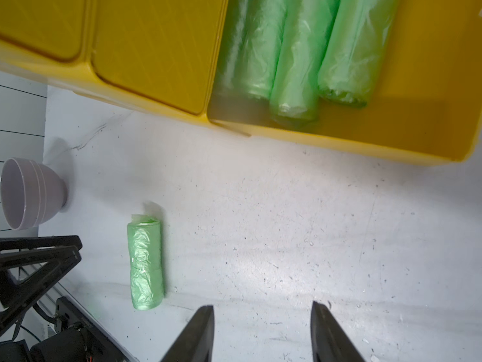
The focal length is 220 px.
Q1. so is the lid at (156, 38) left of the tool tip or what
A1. yes

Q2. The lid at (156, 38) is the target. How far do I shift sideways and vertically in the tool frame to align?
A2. 56 mm to the left; 105 mm up

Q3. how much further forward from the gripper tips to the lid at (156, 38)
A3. 72 mm

